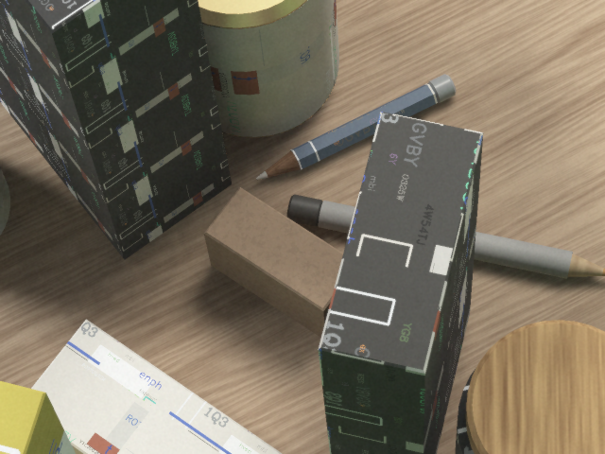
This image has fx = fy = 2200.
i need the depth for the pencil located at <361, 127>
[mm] 947mm
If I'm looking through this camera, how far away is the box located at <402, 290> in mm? 735mm
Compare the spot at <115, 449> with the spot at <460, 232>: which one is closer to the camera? The spot at <460, 232>
